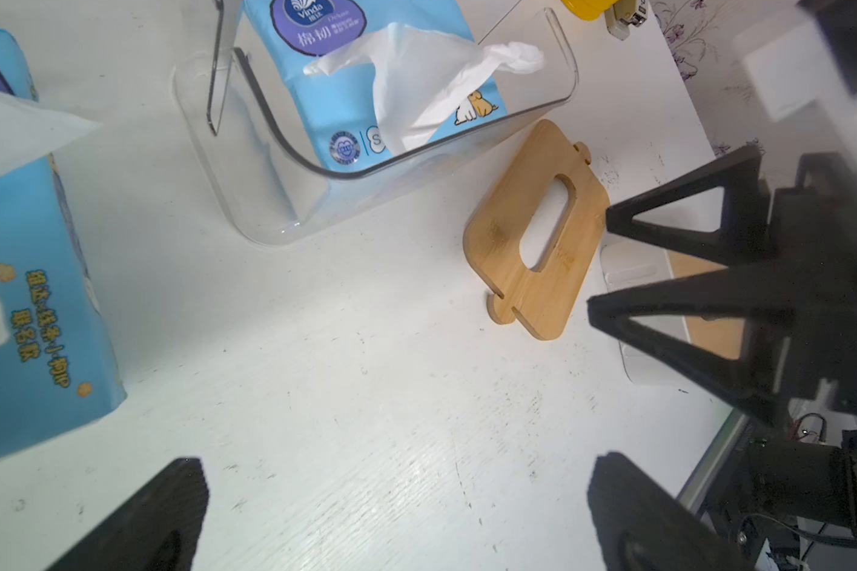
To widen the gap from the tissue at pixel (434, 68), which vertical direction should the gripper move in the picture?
Down

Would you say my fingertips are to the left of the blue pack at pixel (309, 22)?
No

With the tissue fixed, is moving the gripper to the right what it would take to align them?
Yes

